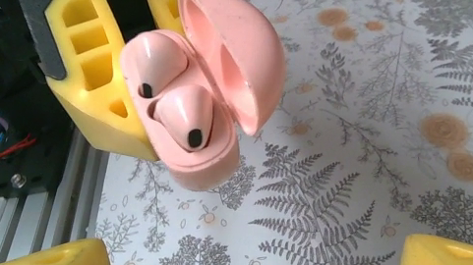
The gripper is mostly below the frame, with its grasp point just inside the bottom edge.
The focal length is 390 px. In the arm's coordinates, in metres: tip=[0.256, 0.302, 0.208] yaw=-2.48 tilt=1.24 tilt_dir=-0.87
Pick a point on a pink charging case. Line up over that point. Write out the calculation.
Pink charging case: pixel (233, 48)
Where the gripper would land: below the image
Error right in the image ≈ 0.001 m
Error up in the image ≈ 0.030 m
Image right, in the arm's axes = (cos(yaw), sin(yaw)) = (cos(-2.48), sin(-2.48)) = (-0.789, -0.614)
Image up, in the arm's axes = (-sin(yaw), cos(yaw)) = (0.614, -0.789)
Move = error right × image right + error up × image up = 0.001 × (-0.789, -0.614) + 0.030 × (0.614, -0.789) = (0.018, -0.024) m
Goal = tip + move = (0.256, 0.302) + (0.018, -0.024) = (0.274, 0.278) m
Length of the move = √(0.018² + (-0.024)²) = 0.030 m
Lined up before moving (within 0.02 m)? 0.030 ≥ 0.02, so no
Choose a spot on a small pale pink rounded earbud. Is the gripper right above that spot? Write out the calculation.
Small pale pink rounded earbud: pixel (183, 110)
Where the gripper would land: below the image
Error right in the image ≈ -0.013 m
Error up in the image ≈ 0.021 m
Image right, in the arm's axes = (cos(yaw), sin(yaw)) = (cos(-2.48), sin(-2.48)) = (-0.789, -0.614)
Image up, in the arm's axes = (-sin(yaw), cos(yaw)) = (0.614, -0.789)
Move = error right × image right + error up × image up = -0.013 × (-0.789, -0.614) + 0.021 × (0.614, -0.789) = (0.023, -0.009) m
Goal = tip + move = (0.256, 0.302) + (0.023, -0.009) = (0.279, 0.293) m
Length of the move = √(0.023² + (-0.009)²) = 0.025 m
Lined up (within 0.02 m)? 0.025 ≥ 0.02, so no
